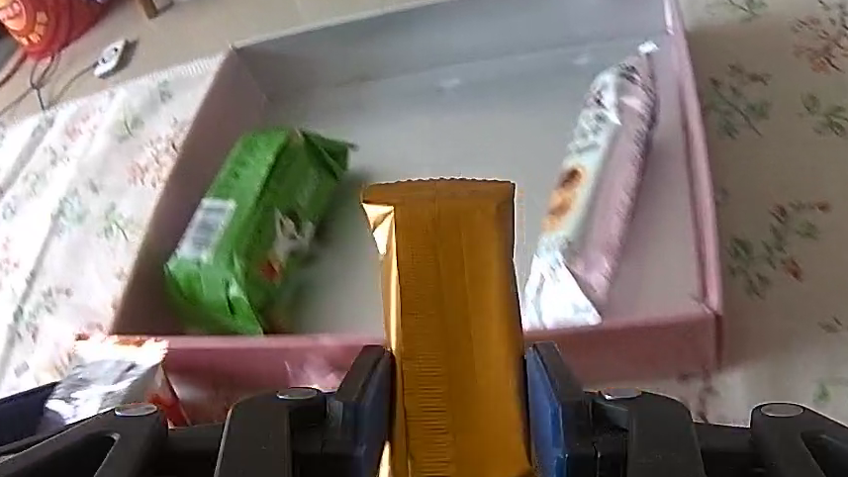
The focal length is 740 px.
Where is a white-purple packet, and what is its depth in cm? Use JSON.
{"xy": [580, 239], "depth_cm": 26.6}
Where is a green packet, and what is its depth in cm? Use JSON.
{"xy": [261, 212], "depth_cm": 31.8}
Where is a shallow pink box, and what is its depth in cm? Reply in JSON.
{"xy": [470, 87], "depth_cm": 39.2}
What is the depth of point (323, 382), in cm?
26.2
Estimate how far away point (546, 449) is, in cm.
9.8
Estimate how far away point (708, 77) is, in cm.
34.3
